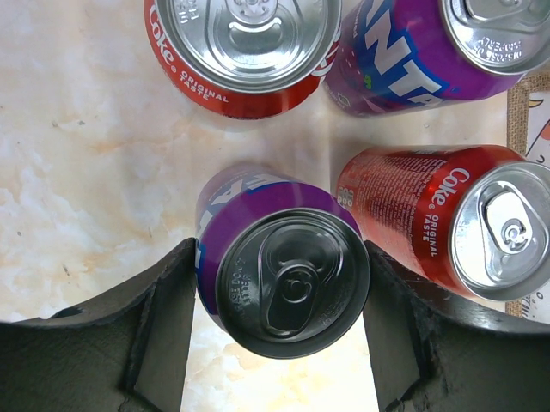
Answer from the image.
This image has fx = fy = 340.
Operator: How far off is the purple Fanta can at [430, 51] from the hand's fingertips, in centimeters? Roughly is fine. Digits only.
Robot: 10
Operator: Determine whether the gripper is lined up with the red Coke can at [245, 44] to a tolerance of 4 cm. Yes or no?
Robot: no
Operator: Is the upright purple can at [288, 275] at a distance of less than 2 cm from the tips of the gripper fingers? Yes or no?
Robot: no
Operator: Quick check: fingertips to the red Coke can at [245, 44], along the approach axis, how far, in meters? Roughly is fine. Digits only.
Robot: 0.02
